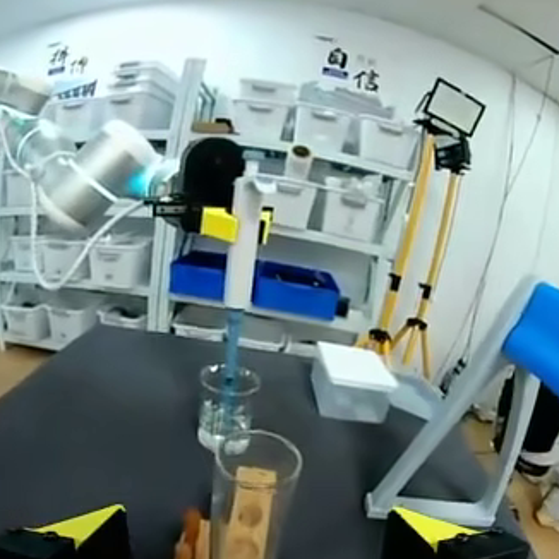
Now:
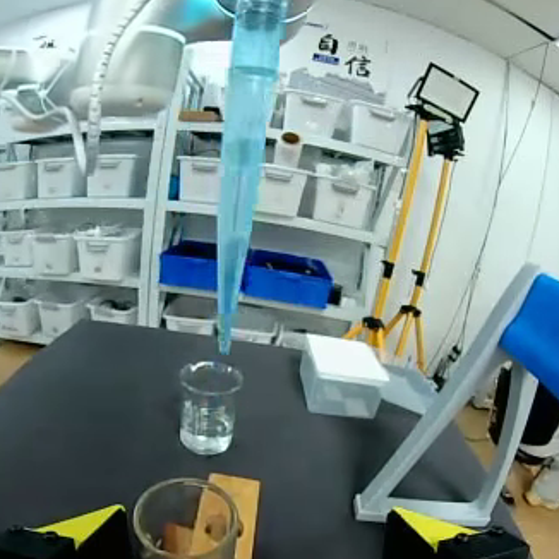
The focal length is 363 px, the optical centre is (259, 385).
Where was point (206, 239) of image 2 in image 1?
[216, 249]
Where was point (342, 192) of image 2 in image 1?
[350, 205]
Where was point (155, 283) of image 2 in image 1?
[165, 292]
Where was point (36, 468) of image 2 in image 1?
[57, 463]
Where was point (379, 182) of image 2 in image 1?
[387, 196]
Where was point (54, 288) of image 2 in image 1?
[64, 295]
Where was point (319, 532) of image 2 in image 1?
[332, 528]
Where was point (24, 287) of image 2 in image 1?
[34, 292]
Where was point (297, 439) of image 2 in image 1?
[309, 442]
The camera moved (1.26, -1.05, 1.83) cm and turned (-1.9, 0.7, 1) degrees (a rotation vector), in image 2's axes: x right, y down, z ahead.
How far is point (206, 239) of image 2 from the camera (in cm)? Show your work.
Match in image 1: (216, 249)
Lens distortion: too large to triangulate
Estimated depth ≈ 215.2 cm
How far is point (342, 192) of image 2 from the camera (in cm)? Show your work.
Match in image 1: (350, 205)
Lens distortion: too large to triangulate
Estimated depth ≈ 148.3 cm
